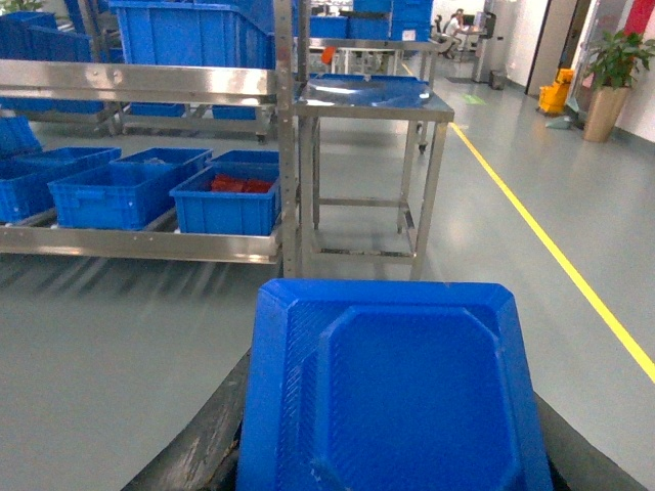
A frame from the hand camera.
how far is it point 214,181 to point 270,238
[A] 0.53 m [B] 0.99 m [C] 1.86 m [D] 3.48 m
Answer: A
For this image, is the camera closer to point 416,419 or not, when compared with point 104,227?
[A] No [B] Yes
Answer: B
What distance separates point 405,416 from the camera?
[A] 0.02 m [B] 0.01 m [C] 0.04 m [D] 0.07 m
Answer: D
